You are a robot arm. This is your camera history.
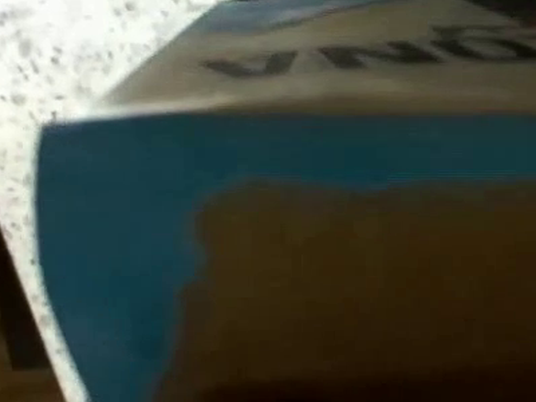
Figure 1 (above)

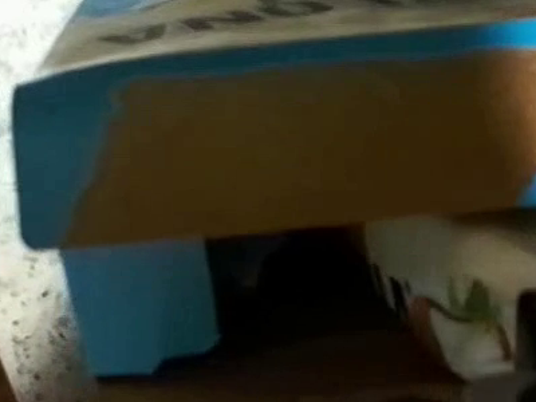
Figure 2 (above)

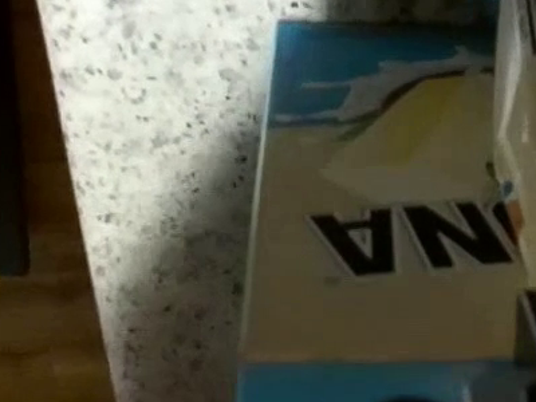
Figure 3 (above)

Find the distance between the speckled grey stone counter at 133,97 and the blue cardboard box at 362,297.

0.204 metres

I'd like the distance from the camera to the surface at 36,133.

1.347 metres

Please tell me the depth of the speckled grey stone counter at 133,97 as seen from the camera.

0.367 metres

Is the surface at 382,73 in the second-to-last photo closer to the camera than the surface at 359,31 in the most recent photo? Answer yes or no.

Yes

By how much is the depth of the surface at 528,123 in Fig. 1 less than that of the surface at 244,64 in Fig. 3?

0.262 metres

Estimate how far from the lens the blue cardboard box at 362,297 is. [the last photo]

0.182 metres

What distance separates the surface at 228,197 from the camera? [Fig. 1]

0.104 metres

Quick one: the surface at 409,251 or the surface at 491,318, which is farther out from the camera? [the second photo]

The surface at 409,251

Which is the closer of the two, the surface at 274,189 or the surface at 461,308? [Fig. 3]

The surface at 461,308

